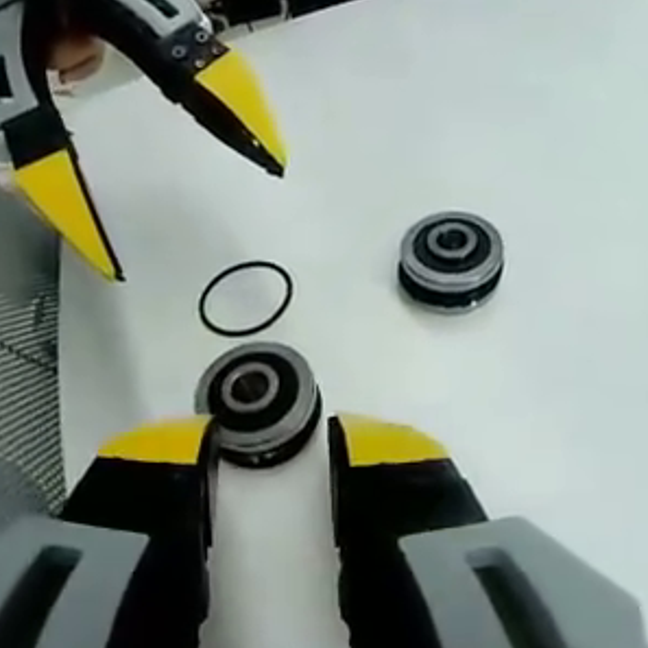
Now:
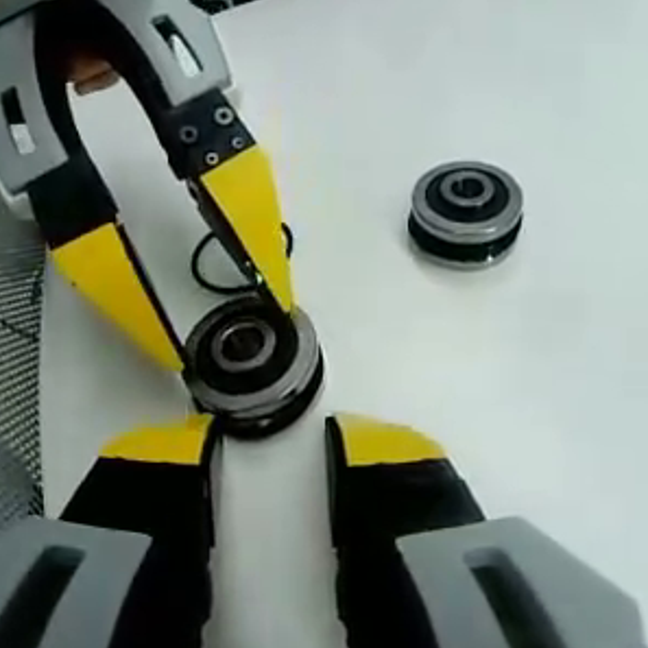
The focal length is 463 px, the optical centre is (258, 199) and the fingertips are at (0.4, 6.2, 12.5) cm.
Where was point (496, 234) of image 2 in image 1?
[479, 282]
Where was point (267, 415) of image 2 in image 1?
[271, 449]
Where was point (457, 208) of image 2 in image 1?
[442, 259]
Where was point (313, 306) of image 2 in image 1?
[309, 352]
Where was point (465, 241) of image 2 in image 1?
[450, 290]
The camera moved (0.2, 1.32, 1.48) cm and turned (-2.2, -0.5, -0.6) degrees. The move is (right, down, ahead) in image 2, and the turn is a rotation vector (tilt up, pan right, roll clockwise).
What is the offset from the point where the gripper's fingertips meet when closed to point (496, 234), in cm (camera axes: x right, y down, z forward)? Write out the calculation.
Match in image 1: (479, 282)
Lens distortion: too large to triangulate
Depth ≈ 14.0 cm
Right of the camera ≈ 7.9 cm
Down from the camera ≈ 1.2 cm
Offset = (right, down, depth) - fingertips = (7.9, 1.2, 14.0) - (0.4, 6.2, 12.5) = (7.5, -5.0, 1.5) cm
Between the fingers? no
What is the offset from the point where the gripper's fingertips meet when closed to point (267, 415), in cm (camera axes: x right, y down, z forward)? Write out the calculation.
Match in image 1: (271, 449)
Lens distortion: too large to triangulate
Depth ≈ 11.8 cm
Right of the camera ≈ 0.2 cm
Down from the camera ≈ 6.0 cm
Offset = (right, down, depth) - fingertips = (0.2, 6.0, 11.8) - (0.4, 6.2, 12.5) = (-0.2, -0.2, -0.7) cm
Between the fingers? yes
